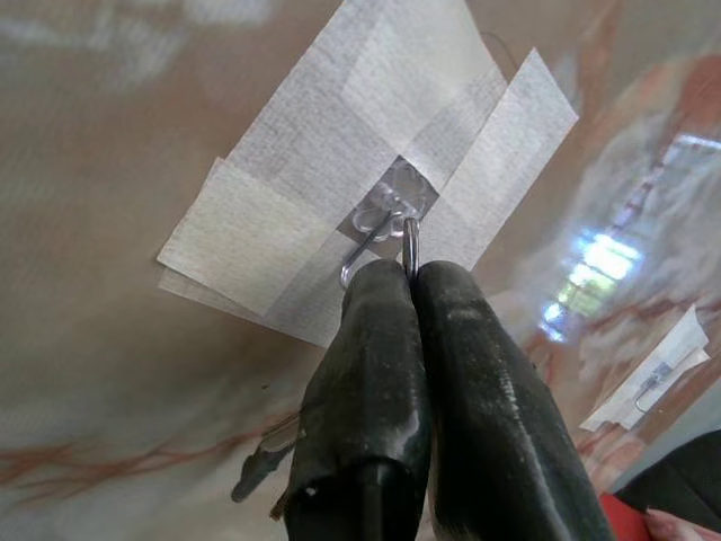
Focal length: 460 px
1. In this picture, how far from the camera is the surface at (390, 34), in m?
0.099 metres
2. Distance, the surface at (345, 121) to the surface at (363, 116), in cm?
0.5 centimetres
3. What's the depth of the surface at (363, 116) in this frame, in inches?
4.2 inches
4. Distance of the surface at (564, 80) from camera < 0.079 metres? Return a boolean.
false
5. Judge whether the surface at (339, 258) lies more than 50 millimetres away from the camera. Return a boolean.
true
